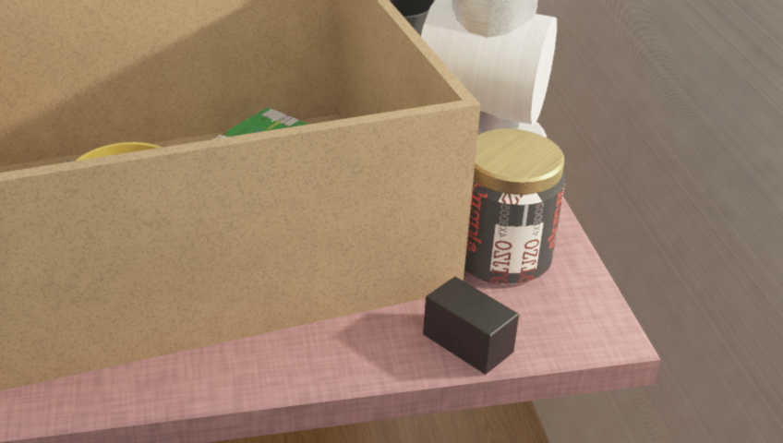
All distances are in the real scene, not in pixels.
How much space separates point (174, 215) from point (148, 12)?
0.293 metres

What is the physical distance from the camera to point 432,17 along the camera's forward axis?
0.877m

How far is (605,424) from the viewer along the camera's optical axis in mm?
1644

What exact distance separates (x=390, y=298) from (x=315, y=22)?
0.308m

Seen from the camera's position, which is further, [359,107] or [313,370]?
[359,107]

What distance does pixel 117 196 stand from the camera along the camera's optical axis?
0.653 meters

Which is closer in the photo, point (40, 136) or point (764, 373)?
point (40, 136)

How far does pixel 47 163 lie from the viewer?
93.7 cm

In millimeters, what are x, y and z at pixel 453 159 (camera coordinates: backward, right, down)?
(-735, 45, -45)

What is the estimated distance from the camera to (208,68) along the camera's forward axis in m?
0.949

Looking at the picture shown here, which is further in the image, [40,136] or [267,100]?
[267,100]

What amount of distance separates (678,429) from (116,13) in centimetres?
92.8

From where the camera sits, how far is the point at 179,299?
719mm

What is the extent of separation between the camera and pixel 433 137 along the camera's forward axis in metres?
0.717

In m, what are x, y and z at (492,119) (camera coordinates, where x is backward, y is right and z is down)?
(-0.900, 0.090, -0.090)

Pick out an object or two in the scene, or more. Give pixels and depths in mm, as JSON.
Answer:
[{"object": "jar", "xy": [513, 206], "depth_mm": 770}]

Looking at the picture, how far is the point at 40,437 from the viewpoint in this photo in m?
0.679

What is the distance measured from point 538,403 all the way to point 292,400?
4.365 feet
